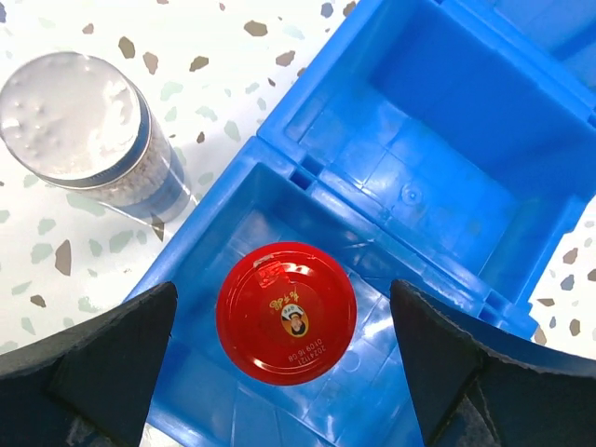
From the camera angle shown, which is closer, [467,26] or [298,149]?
[298,149]

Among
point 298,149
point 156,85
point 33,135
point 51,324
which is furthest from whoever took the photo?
point 156,85

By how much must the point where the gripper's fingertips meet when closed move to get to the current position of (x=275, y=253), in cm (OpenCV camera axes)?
(-0.5, -1.2, 2.0)

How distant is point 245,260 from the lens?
6.59 inches

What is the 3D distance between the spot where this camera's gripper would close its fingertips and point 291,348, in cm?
3.5

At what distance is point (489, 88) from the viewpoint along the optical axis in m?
0.26

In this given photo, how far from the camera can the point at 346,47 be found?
0.22 metres

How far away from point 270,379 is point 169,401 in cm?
6.3

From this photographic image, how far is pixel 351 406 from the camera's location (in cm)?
30.0

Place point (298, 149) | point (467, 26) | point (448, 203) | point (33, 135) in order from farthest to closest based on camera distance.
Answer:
point (448, 203) > point (467, 26) > point (298, 149) > point (33, 135)

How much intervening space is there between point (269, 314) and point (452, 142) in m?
0.26

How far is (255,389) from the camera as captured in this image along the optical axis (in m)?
0.29

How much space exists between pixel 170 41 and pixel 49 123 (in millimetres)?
203

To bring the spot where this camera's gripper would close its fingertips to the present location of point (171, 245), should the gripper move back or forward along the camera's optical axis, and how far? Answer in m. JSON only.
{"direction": "forward", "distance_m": 0.039}

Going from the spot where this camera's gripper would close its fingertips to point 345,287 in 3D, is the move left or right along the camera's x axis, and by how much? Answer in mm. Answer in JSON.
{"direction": "right", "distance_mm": 28}

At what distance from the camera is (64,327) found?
27.5 centimetres

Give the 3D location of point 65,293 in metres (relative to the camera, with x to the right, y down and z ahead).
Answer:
(-0.185, 0.052, 0.278)

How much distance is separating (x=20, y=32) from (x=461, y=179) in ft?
1.31

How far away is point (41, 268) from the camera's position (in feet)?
0.91

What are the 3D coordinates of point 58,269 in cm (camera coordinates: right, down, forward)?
(-19.1, 3.4, 27.9)

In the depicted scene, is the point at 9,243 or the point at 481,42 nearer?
the point at 481,42

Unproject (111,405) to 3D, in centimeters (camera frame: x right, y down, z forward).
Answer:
(-5.2, 4.8, 9.6)

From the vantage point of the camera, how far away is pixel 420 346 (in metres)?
0.11

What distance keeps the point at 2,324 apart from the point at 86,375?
25.6cm

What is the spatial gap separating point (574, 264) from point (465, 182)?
0.455ft

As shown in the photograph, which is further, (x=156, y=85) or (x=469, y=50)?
(x=156, y=85)

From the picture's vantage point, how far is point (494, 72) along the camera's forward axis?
0.808ft
